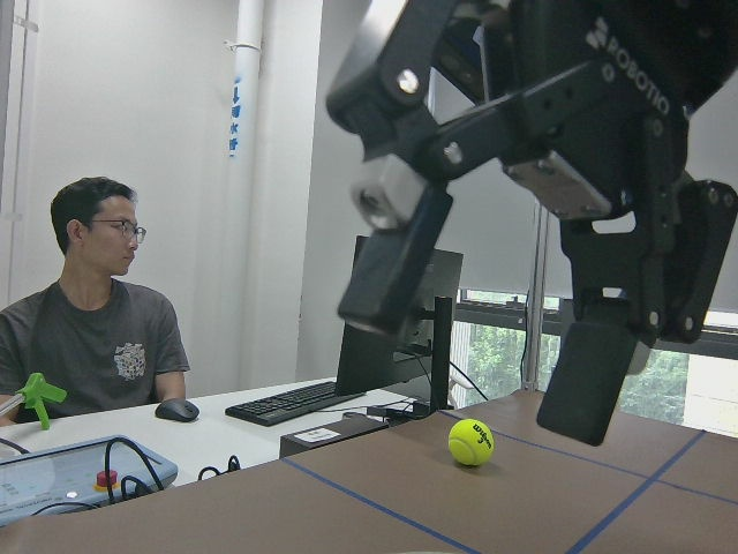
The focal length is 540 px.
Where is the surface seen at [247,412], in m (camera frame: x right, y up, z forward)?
(-0.294, -0.323, 1.297)

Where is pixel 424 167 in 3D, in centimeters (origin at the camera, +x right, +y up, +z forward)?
(1.4, 2.8, 13.3)

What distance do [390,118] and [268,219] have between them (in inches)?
97.12

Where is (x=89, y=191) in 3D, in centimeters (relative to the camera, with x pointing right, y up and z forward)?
(-70.2, 22.2, 134.3)

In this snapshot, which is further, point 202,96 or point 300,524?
point 202,96

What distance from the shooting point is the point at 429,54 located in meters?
0.130

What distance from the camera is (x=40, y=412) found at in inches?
43.36

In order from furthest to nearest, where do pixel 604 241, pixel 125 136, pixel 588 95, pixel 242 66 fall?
pixel 242 66, pixel 125 136, pixel 604 241, pixel 588 95

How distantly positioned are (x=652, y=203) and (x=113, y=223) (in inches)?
55.37

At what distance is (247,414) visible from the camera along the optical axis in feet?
4.215

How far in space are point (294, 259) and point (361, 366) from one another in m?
1.413

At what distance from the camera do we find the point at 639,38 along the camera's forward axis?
6.24 inches

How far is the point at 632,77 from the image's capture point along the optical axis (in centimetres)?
16.0

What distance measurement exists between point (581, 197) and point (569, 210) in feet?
0.037

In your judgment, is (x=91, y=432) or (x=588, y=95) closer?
(x=588, y=95)

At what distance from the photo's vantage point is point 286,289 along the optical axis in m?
2.462

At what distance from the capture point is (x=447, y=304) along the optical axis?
1221mm

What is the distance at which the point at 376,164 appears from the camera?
13.3 cm

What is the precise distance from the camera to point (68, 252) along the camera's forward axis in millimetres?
1367

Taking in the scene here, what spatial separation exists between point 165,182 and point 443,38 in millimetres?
2502

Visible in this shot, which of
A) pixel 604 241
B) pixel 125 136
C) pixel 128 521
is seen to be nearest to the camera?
pixel 604 241

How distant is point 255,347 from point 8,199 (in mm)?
1165
